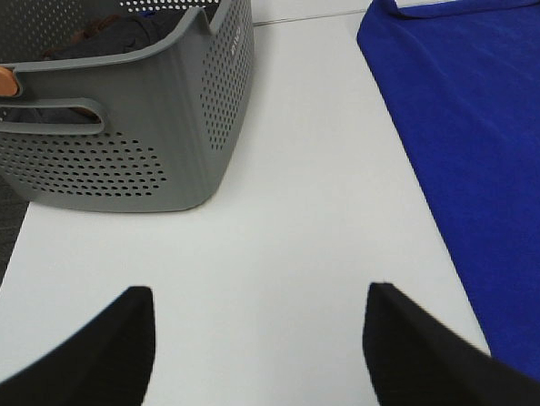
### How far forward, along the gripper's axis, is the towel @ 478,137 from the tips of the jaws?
0.375 m

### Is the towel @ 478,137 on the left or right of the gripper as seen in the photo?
right

